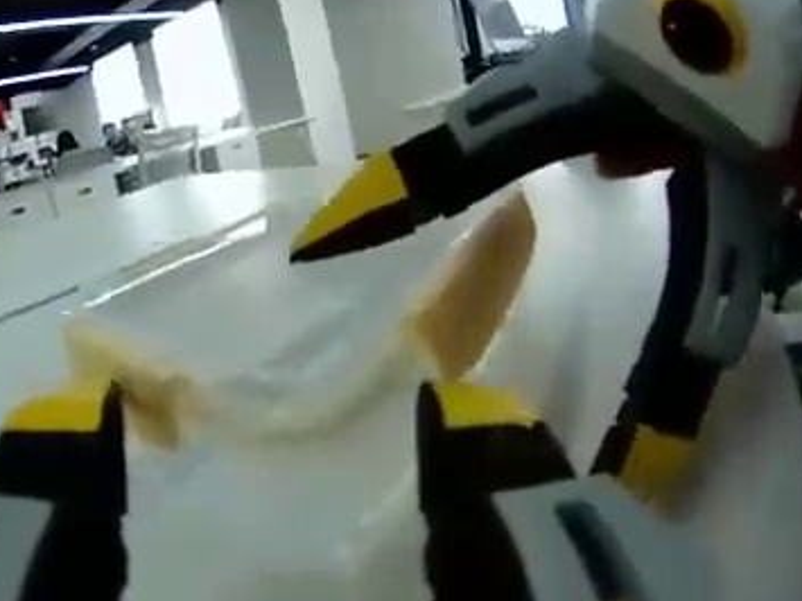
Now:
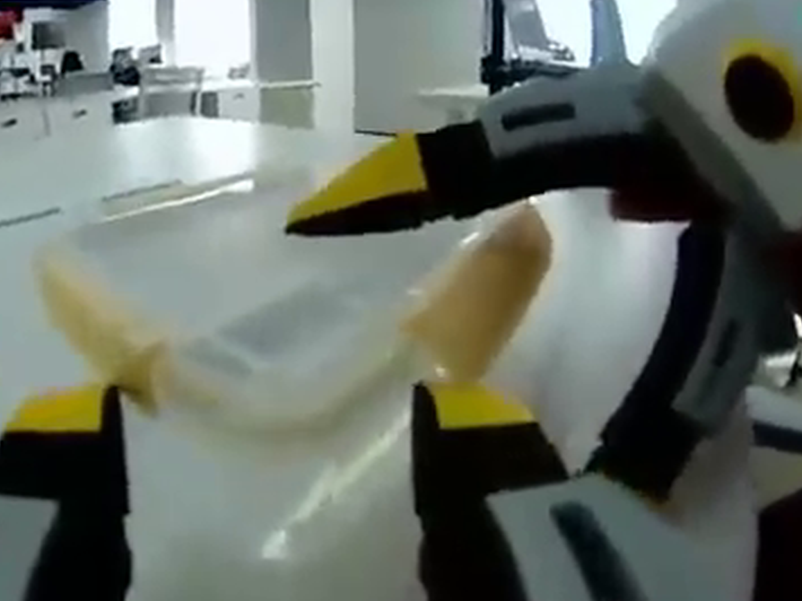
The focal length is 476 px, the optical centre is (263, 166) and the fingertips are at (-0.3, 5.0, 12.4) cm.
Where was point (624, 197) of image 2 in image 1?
[606, 157]
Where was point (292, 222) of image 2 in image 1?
[294, 253]
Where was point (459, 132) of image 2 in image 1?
[429, 137]
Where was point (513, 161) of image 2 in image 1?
[485, 152]
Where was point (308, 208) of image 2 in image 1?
[305, 237]
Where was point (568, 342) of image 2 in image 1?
[590, 300]
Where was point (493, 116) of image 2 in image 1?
[459, 114]
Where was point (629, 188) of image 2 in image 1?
[606, 148]
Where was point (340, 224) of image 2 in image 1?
[337, 246]
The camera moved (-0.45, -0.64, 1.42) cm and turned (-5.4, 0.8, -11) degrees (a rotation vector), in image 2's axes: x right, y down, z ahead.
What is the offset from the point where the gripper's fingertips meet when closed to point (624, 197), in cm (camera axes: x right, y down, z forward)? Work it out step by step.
Match in image 1: (606, 157)
Lens distortion: too large to triangulate
Estimated depth ≈ 13.5 cm
Right of the camera ≈ 13.0 cm
Down from the camera ≈ 1.1 cm
From the fingertips = (right, down, depth) - fingertips = (13.0, 1.1, 13.5) - (-0.3, 5.0, 12.4) = (13.3, -3.9, 1.1) cm
If I closed now, would that point be between the fingertips? no
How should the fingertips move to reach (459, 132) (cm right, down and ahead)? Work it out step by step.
Match in image 1: (429, 137)
Lens distortion: too large to triangulate
Estimated depth ≈ 14.2 cm
Right of the camera ≈ 6.2 cm
Down from the camera ≈ -1.1 cm
From the fingertips = (right, down, depth) - fingertips = (6.2, -1.1, 14.2) - (-0.3, 5.0, 12.4) = (6.5, -6.1, 1.8) cm
If I closed now, would that point be between the fingertips? no
